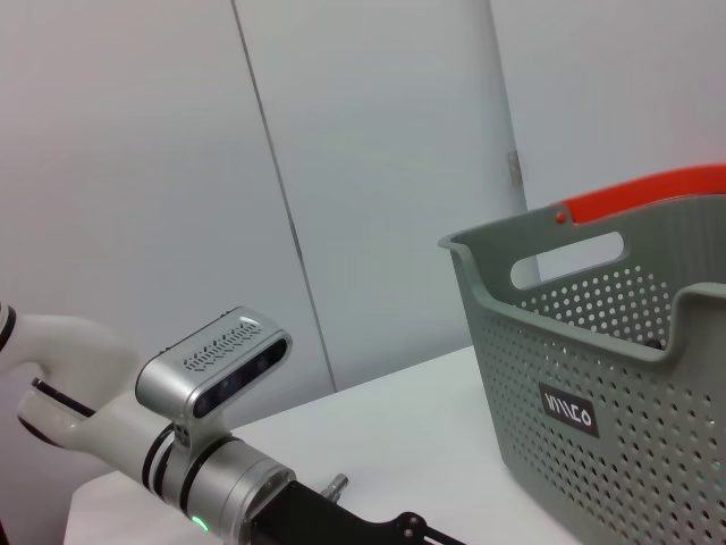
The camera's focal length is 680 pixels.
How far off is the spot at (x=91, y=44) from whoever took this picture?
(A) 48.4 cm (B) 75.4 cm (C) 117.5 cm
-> B
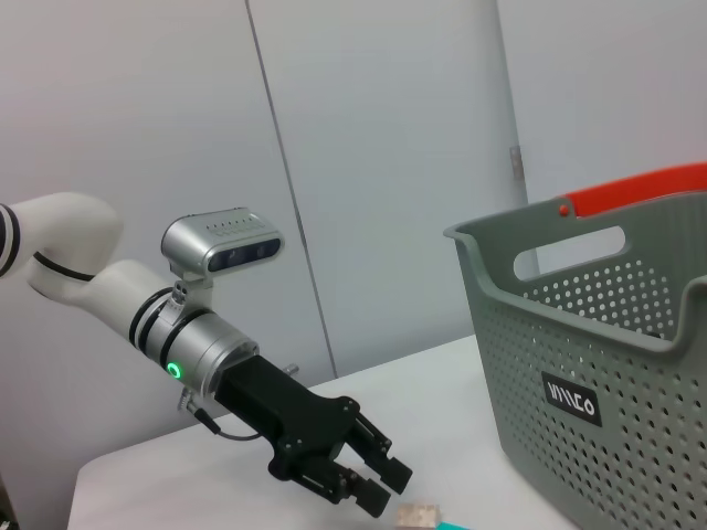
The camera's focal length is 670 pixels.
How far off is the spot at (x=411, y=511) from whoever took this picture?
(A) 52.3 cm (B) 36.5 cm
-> A
